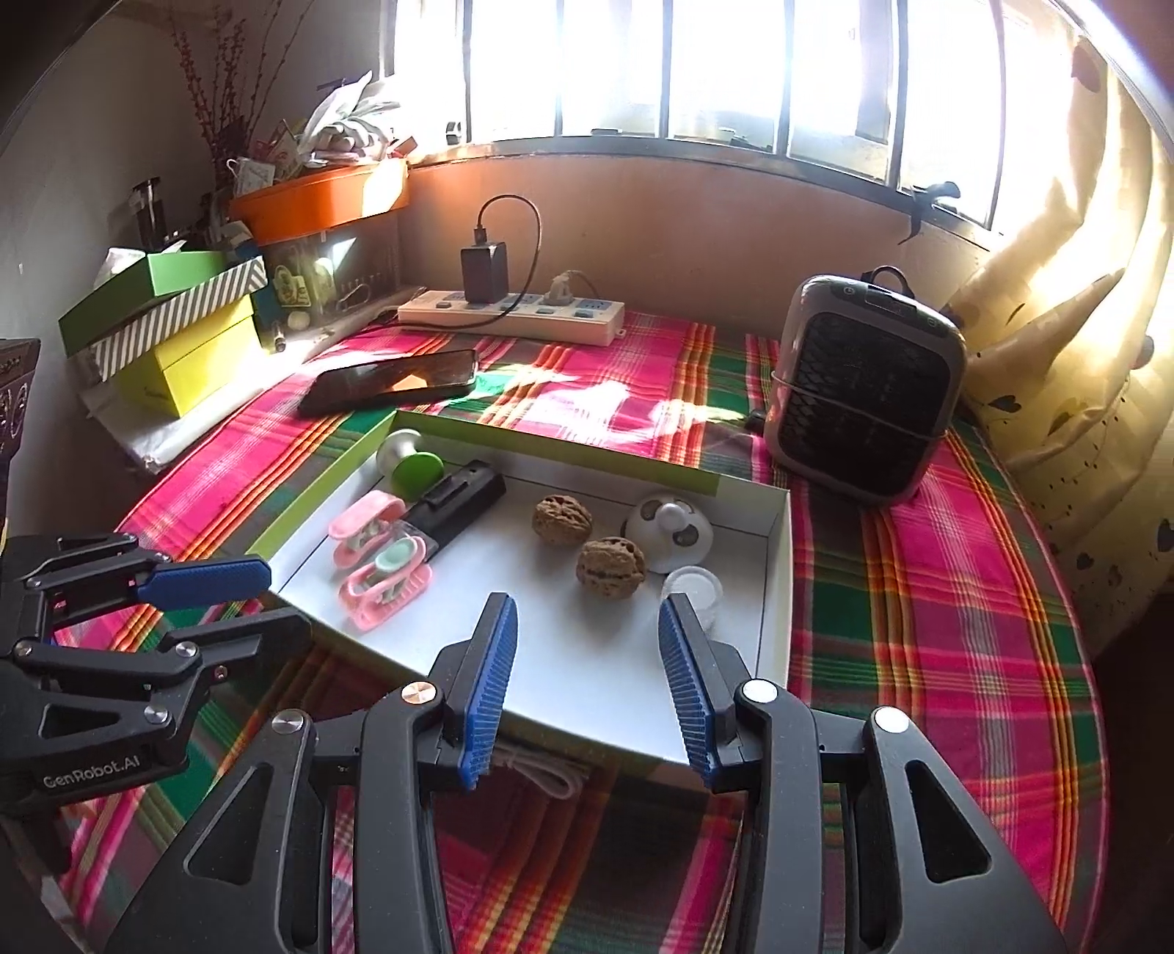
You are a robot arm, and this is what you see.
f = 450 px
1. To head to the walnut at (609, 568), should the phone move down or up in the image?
down
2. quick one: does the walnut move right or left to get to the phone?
left
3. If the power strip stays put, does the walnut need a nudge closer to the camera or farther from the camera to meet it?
farther
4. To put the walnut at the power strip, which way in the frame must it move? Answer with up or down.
up
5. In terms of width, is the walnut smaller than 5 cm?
Yes.
